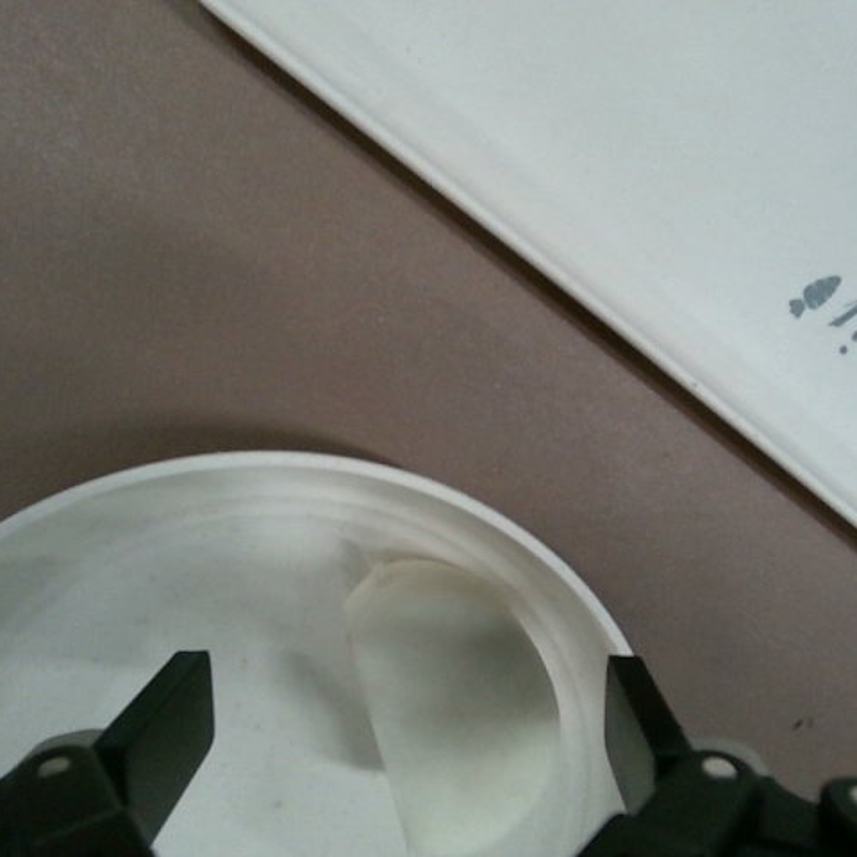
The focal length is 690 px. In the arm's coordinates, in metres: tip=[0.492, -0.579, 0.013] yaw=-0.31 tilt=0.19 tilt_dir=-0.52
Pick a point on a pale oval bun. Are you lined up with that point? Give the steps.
Pale oval bun: pixel (465, 715)
Going straight down, the gripper lands at: (408, 697)
Gap right in the picture ≈ 0.013 m
Gap up in the picture ≈ -0.005 m
Picture right, in the arm's axes = (cos(yaw), sin(yaw)) = (cos(-0.31), sin(-0.31)) = (0.952, -0.305)
Picture up, in the arm's axes = (-sin(yaw), cos(yaw)) = (0.305, 0.952)
Move = gap right · picture right + gap up · picture up = 0.013 · (0.952, -0.305) + (-0.005) · (0.305, 0.952) = (0.011, -0.009) m
Goal = tip + move = (0.492, -0.579) + (0.011, -0.009) = (0.503, -0.588) m
Length of the move = √(0.011² + (-0.009)²) = 0.014 m
Lined up (within 0.02 m)? 0.014 < 0.02, so yes
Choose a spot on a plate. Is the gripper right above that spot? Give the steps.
Plate: pixel (143, 572)
Going straight down, the gripper lands at: (408, 697)
Gap right in the picture ≈ -0.060 m
Gap up in the picture ≈ 0.031 m
Picture right, in the arm's axes = (cos(yaw), sin(yaw)) = (cos(-0.31), sin(-0.31)) = (0.952, -0.305)
Picture up, in the arm's axes = (-sin(yaw), cos(yaw)) = (0.305, 0.952)
Move = gap right · picture right + gap up · picture up = -0.060 · (0.952, -0.305) + 0.031 · (0.305, 0.952) = (-0.048, 0.048) m
Goal = tip + move = (0.492, -0.579) + (-0.048, 0.048) = (0.444, -0.531) m
Length of the move = √((-0.048)² + 0.048²) = 0.068 m
Lined up (within 0.02 m)? 0.068 ≥ 0.02, so no
